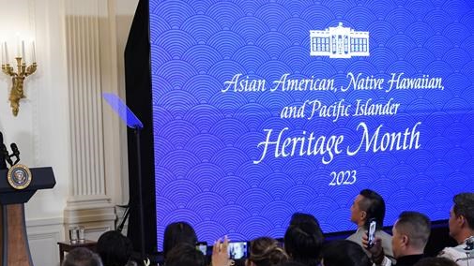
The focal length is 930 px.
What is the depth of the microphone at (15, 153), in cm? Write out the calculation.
Edge pixels: (14, 142), (17, 163)
True size across the line of sight ~ 17.1 cm
Size in the image = sqrt((17 - 14)**2 + (163 - 142)**2) = 21 px
Depth = focal length * true size / size in the image = 930 * 17.1 / 21 = 757.3 cm
